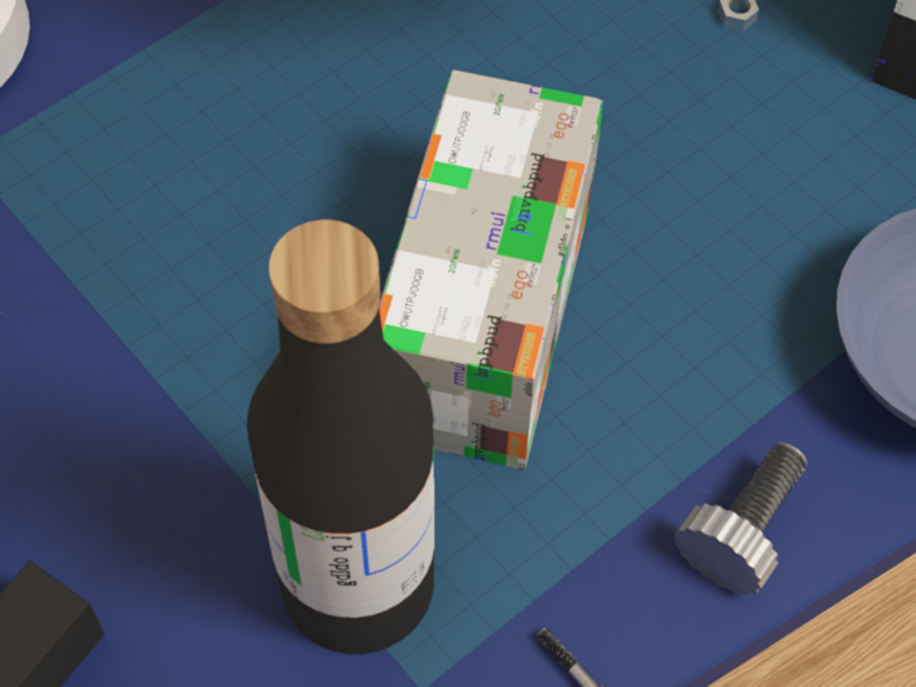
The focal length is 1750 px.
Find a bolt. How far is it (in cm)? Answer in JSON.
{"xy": [737, 530], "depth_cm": 65.3}
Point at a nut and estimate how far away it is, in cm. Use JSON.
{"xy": [737, 18], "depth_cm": 81.3}
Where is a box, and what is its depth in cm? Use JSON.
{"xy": [491, 258], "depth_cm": 66.3}
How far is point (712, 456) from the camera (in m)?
0.710
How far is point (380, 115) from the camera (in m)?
0.793
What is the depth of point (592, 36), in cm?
81.7
